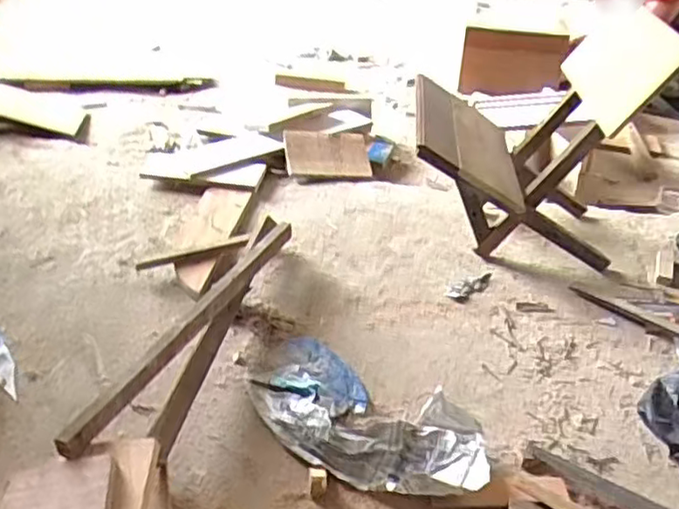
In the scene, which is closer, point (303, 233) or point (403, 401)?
point (403, 401)

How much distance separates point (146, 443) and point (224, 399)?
0.221 metres

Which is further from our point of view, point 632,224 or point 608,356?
point 632,224

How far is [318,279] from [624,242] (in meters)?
0.664

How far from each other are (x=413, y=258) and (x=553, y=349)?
1.062 feet

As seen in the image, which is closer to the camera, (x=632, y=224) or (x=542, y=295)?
(x=542, y=295)

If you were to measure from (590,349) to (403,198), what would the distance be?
564 mm

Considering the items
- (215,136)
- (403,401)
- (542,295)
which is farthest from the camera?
(215,136)

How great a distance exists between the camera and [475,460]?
0.848 m

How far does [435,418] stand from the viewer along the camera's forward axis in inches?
35.80

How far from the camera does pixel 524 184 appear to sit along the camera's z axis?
4.227ft

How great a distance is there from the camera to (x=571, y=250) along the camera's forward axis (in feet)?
4.199

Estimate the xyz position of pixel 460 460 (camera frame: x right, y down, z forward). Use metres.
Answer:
(0.155, 0.264, 0.853)

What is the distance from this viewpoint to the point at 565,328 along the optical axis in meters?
1.147

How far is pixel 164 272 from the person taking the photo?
119.0cm

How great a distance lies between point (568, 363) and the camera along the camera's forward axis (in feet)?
3.513

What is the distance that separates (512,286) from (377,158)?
0.546 metres

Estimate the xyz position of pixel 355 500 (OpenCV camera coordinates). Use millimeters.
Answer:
(20, 307, 830)

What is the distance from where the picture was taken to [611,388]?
102.2 centimetres

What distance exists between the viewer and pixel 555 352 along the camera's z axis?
108.7 centimetres

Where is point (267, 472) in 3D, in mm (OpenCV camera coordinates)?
(-93, 283, 862)

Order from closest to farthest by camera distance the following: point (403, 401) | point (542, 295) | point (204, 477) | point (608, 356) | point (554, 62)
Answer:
point (204, 477) < point (403, 401) < point (608, 356) < point (542, 295) < point (554, 62)

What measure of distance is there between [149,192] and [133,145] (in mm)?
291
